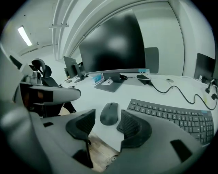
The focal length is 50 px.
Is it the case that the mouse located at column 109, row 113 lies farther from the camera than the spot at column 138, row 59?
No

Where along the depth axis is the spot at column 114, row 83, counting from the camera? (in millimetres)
406

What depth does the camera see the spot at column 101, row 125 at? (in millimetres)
162

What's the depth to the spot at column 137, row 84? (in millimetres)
334

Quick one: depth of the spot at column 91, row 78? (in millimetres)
515

